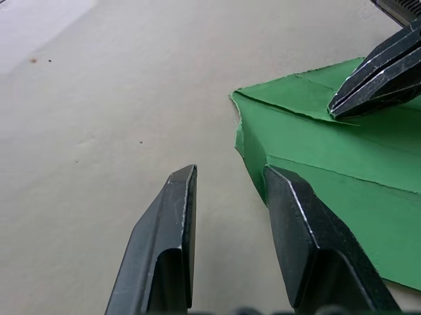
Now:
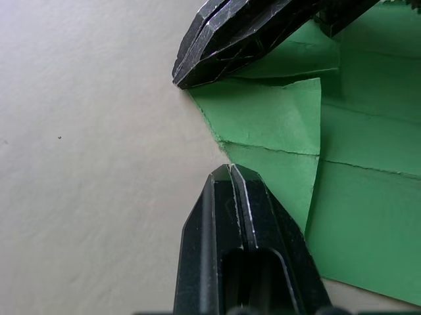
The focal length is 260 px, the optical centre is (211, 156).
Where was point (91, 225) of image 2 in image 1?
hidden
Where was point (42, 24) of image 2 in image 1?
[142, 49]
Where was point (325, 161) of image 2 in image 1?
moved
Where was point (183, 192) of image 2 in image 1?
[248, 215]
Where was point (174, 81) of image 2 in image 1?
moved
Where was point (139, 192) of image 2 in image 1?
[211, 207]
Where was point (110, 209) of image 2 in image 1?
hidden
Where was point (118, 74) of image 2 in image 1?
[201, 103]
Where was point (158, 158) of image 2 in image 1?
[229, 181]
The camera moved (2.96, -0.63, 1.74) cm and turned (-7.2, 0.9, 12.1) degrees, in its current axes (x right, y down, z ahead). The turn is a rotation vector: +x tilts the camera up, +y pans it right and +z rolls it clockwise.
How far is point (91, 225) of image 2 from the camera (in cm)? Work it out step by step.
In image 1: hidden, so can't triangulate
Estimated depth ≈ 9.7 cm
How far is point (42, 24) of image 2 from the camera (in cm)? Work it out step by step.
In image 1: (142, 49)
Lens distortion: small
Corrected for the turn = (142, 49) rotated by (7.2, -0.9, -12.1) degrees = (108, 27)
Parallax in x = 108 − 42 = 66 px
Pixels from centre = 108 − 211 = -103 px
Depth = (focal length × move right − pixels from centre × move ahead) / parallax = (260 × 2.96 − (-103) × 1.74) / 66 = (769.6 − (-179.22)) / 66 = 948.82 / 66 = 14.4 cm
